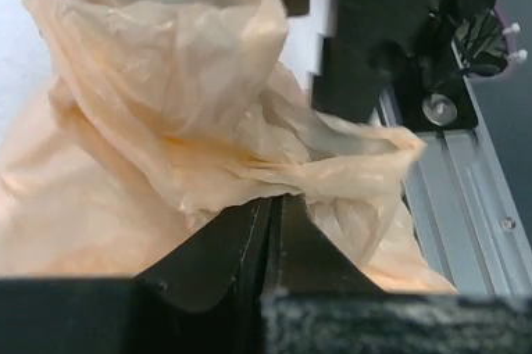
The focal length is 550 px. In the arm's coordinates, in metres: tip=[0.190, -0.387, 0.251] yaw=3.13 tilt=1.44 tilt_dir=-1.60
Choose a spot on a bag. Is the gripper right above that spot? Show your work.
Bag: pixel (170, 103)
Spot straight below the gripper: (273, 185)
Gap right in the picture ~ -0.027 m
Gap up in the picture ~ 0.002 m
Picture right, in the arm's axes = (cos(yaw), sin(yaw)) = (cos(3.13), sin(3.13)) = (-1.000, 0.012)
Picture up, in the arm's axes = (-sin(yaw), cos(yaw)) = (-0.012, -1.000)
Move = gap right * picture right + gap up * picture up = -0.027 * (-1.000, 0.012) + 0.002 * (-0.012, -1.000) = (0.027, -0.002) m
Goal = tip + move = (0.190, -0.387) + (0.027, -0.002) = (0.217, -0.389) m
Length of the move = sqrt(0.027**2 + (-0.002)**2) = 0.027 m
Lined up (within 0.02 m)? 0.027 >= 0.02, so no
